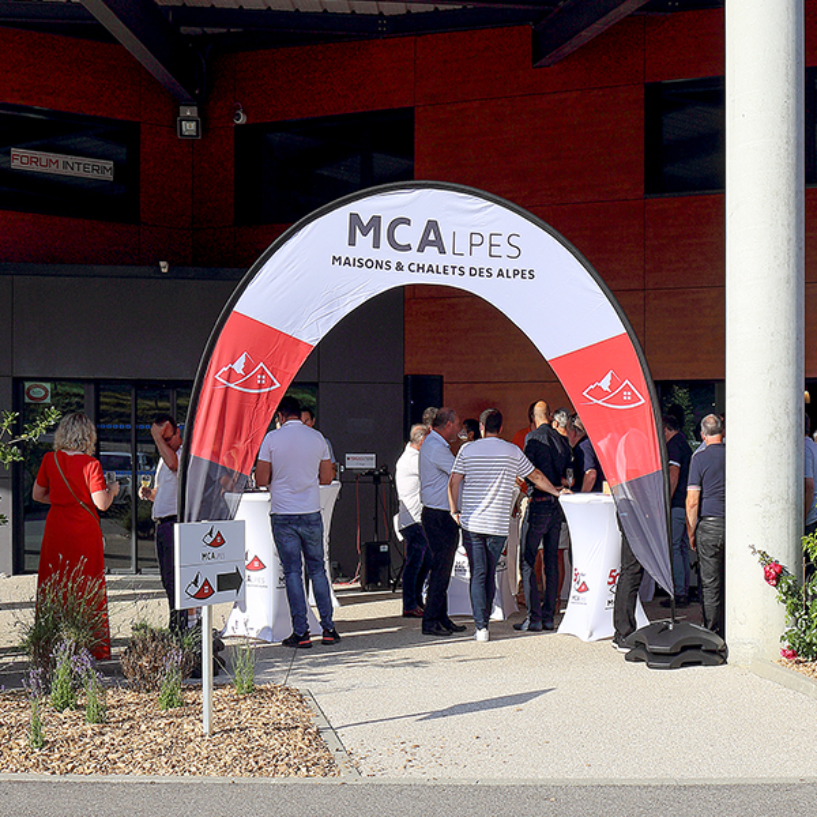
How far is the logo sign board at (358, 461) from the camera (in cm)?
1335.2
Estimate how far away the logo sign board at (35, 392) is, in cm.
1351.6
